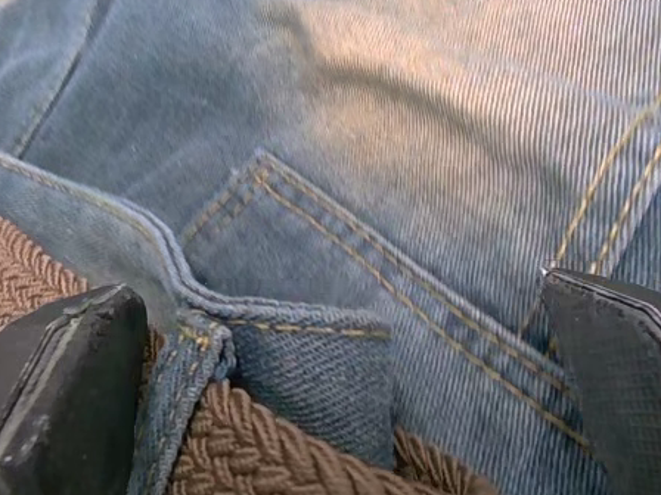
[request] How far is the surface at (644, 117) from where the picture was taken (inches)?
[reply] 4.4
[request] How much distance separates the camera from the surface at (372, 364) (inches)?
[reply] 3.7
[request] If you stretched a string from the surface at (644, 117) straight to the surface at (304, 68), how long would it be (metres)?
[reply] 0.072
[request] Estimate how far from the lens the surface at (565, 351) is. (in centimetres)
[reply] 9.0
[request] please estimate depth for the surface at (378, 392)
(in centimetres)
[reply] 9.3
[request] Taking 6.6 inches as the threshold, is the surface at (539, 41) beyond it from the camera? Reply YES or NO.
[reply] NO
